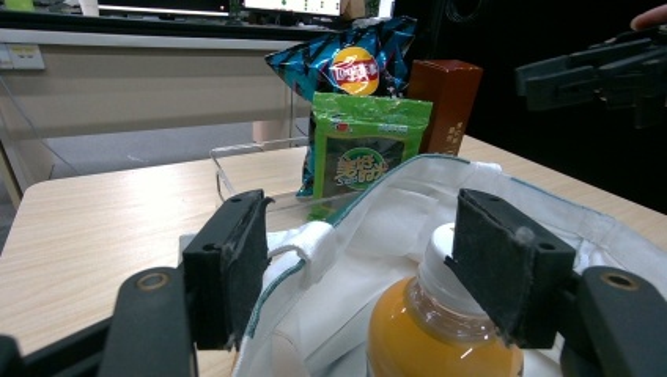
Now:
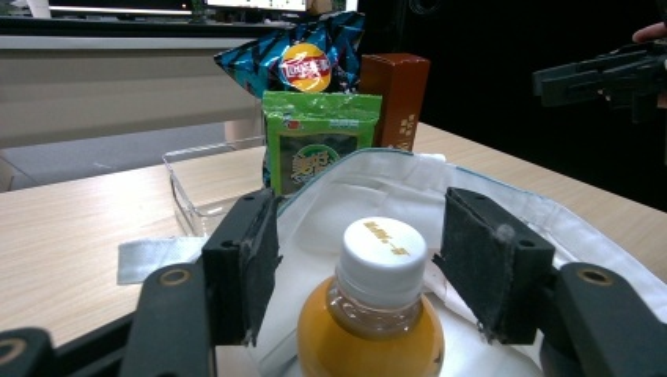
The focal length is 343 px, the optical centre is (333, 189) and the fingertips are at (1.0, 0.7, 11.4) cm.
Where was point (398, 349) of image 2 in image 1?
[477, 357]
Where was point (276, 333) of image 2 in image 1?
[319, 334]
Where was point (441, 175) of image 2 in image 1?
[495, 184]
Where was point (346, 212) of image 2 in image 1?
[395, 217]
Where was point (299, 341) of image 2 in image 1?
[370, 341]
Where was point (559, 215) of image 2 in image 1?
[619, 234]
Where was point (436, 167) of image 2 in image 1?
[491, 176]
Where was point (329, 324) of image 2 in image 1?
[406, 325]
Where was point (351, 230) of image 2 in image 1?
[436, 234]
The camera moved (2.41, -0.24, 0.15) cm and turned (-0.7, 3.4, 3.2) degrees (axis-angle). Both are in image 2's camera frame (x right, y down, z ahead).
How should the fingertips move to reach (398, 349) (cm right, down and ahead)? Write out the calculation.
Same point in image 1: (477, 357)
Lens distortion: small
Corrected for the turn = (477, 357) rotated by (0.7, -3.4, -3.2) degrees = (462, 341)
Disparity in x = 462 - 398 = 64 px
Pixels from centre = 462 - 333 = 129 px
Depth = (focal length · move right - pixels from centre · move ahead) / disparity = (343 · 2.41 - 129 · 0.15) / 64 = (826.63 - 19.35) / 64 = 807.28 / 64 = 12.6 cm
Right of the camera = (x - centre x) · depth / focal length = (398 - 333) · 12.6 / 343 = 2.4 cm
Down from the camera = (y - centre y) · depth / focal length = (349 - 189) · 12.6 / 343 = 5.9 cm
Offset = (right, down, depth) - fingertips = (2.4, 5.9, 12.6) - (1.0, 0.7, 11.4) = (1.4, 5.2, 1.2) cm
Would the fingertips close on that exact spot? no
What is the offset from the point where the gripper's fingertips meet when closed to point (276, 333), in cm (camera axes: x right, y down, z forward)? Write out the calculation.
Same point in image 1: (319, 334)
Lens distortion: small
Corrected for the turn = (319, 334) rotated by (0.7, -3.4, -3.2) degrees = (307, 331)
Disparity in x = 307 - 276 = 31 px
Pixels from centre = 307 - 333 = -26 px
Depth = (focal length · move right - pixels from centre · move ahead) / disparity = (343 · 2.41 - (-26) · 0.15) / 31 = (826.63 - (-3.9)) / 31 = 830.53 / 31 = 26.8 cm
Right of the camera ≈ -4.5 cm
Down from the camera ≈ 11.4 cm
Offset = (right, down, depth) - fingertips = (-4.5, 11.4, 26.8) - (1.0, 0.7, 11.4) = (-5.5, 10.7, 15.4) cm
Would the fingertips close on that exact spot? no
